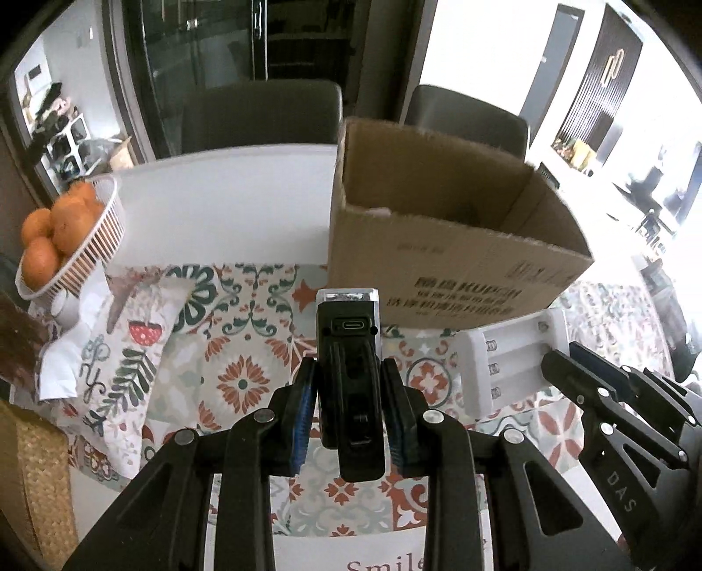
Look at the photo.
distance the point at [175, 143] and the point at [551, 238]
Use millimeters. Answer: 1849
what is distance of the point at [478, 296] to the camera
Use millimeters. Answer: 221
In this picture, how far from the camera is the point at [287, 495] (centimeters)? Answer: 19.3
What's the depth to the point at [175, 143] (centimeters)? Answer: 120.9
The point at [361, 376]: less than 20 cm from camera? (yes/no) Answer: yes
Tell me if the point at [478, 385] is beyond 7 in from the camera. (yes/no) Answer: no
